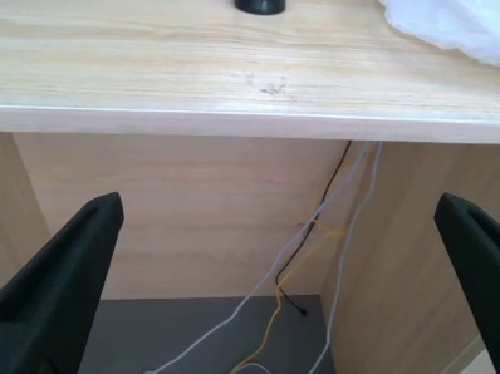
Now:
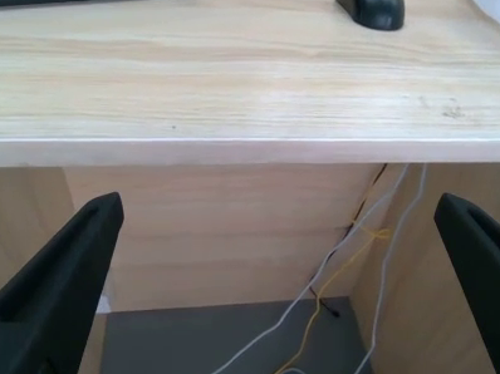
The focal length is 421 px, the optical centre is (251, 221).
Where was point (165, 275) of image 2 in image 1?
[129, 265]
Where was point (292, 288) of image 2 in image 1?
[255, 283]
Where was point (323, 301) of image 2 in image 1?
[290, 299]
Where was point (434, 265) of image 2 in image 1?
[382, 262]
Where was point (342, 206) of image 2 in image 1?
[301, 201]
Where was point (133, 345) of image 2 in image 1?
[97, 333]
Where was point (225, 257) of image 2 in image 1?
[188, 249]
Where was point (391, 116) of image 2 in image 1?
[159, 84]
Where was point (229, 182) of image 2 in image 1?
[183, 173]
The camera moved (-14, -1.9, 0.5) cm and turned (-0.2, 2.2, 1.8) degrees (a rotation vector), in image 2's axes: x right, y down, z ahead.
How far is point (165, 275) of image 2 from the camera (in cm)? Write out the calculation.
Same point in image 1: (129, 265)
Lens distortion: small
With the camera's turn undone = (129, 265) rotated by (0.2, -2.2, -1.8) degrees = (113, 268)
Disparity in x = 113 − 165 = -52 px
Pixels from centre = 113 − 251 = -138 px
Depth = (focal length × move right − pixels from centre × move ahead) ÷ disparity = (421 × (-14) − (-138) × 0.5) ÷ (-52) = (-5894 − (-69)) ÷ (-52) = -5825 ÷ (-52) = 112.0 cm
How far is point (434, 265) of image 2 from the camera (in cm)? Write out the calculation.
Same point in image 1: (382, 262)
Lens distortion: small
With the camera's turn undone = (382, 262) rotated by (0.2, -2.2, -1.8) degrees = (366, 256)
Disparity in x = 366 − 434 = -68 px
Pixels from centre = 366 − 251 = 115 px
Depth = (focal length × move right − pixels from centre × move ahead) ÷ disparity = (421 × (-14) − 115 × 0.5) ÷ (-68) = (-5894 − 57.5) ÷ (-68) = -5951.5 ÷ (-68) = 87.5 cm
